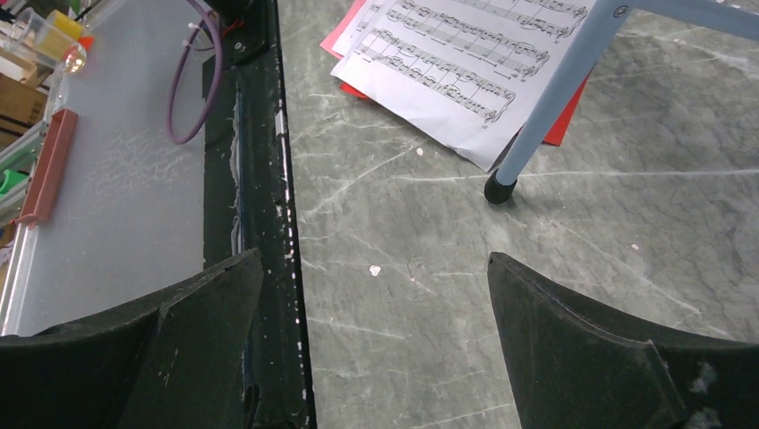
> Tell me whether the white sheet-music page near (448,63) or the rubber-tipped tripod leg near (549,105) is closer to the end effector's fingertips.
rubber-tipped tripod leg
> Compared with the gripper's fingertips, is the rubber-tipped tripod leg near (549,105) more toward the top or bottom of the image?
top
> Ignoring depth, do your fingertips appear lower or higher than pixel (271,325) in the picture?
higher
